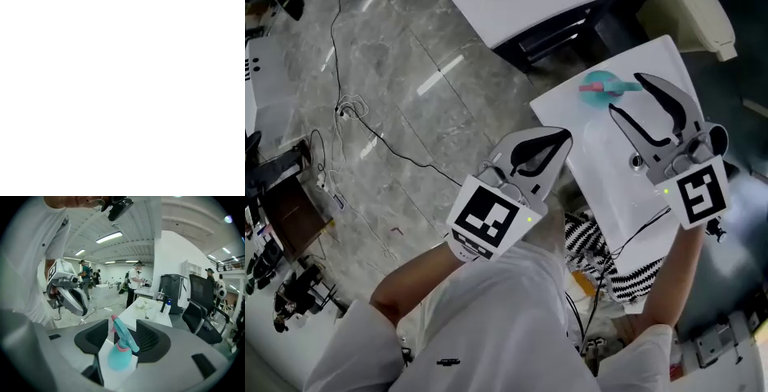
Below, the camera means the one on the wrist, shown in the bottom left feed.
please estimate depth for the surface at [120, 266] I'd estimate 16.2 feet.
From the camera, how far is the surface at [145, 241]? The surface at [145, 241] sits about 6.2 feet away.
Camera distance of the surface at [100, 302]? Around 7.8 feet.
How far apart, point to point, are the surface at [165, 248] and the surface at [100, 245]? Somewhere around 10.5 feet.
